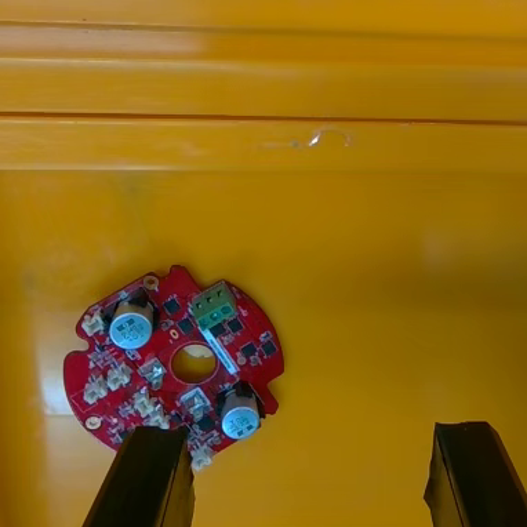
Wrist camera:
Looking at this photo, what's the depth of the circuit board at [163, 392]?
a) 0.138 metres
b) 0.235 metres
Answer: b
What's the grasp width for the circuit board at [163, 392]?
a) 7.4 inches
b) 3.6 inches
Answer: b
